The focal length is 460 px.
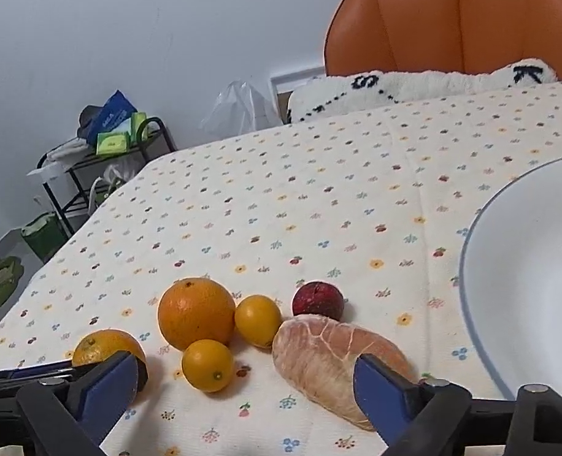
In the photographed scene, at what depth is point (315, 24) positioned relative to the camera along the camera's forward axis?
1577 millimetres

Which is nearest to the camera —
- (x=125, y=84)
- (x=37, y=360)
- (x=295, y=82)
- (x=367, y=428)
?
(x=367, y=428)

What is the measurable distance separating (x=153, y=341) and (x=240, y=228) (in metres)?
0.116

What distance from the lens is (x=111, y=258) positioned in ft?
1.183

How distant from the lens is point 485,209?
0.202 meters

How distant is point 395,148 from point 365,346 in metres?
0.238

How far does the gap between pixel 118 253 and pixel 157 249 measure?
4.0 cm

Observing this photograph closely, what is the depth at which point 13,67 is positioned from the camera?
187.0 centimetres

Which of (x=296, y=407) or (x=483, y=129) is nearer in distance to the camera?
(x=296, y=407)

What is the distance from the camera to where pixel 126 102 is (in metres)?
1.857

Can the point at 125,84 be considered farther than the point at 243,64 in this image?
Yes

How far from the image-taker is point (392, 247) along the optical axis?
265mm

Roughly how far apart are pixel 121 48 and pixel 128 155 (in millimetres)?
472

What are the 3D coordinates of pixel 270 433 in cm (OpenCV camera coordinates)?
(-0.4, 8.7, 18.1)

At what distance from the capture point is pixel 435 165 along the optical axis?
0.335 metres

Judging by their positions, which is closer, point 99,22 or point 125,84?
point 99,22

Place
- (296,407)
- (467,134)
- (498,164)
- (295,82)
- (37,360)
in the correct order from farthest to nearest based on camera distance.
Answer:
(295,82) → (467,134) → (498,164) → (37,360) → (296,407)

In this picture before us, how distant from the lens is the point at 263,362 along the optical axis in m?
0.219

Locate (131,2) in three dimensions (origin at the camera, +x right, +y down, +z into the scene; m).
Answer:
(-0.586, -0.926, 1.625)

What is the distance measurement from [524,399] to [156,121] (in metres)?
1.923

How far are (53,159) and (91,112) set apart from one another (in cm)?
27.1

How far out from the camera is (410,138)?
15.24 inches

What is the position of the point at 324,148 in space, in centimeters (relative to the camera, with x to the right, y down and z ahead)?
(4.1, -7.5, 42.5)
